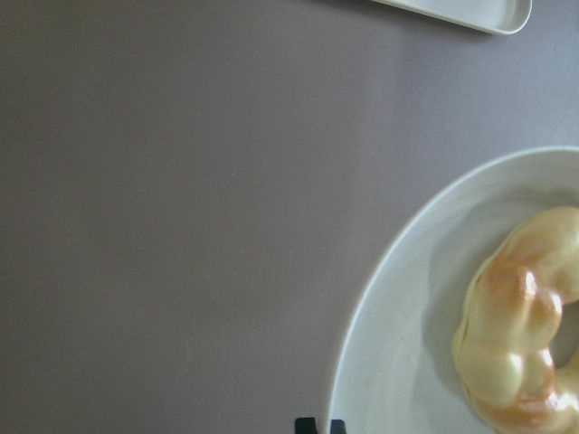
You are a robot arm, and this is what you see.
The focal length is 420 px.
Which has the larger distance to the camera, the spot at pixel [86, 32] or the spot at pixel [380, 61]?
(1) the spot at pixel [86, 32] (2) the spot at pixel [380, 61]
(2) the spot at pixel [380, 61]

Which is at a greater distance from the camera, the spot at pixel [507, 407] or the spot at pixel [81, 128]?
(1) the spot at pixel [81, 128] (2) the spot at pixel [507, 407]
(1) the spot at pixel [81, 128]

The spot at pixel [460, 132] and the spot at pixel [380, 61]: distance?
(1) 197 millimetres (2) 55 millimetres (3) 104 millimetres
(3) 104 millimetres

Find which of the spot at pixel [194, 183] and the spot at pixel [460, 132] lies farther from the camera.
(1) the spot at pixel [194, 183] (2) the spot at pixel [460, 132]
(2) the spot at pixel [460, 132]

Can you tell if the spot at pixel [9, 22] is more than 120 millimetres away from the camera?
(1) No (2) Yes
(2) Yes

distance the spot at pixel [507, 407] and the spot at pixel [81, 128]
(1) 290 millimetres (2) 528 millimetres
(1) 290 millimetres

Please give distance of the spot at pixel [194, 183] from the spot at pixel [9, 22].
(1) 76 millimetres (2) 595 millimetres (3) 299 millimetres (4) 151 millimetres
(4) 151 millimetres

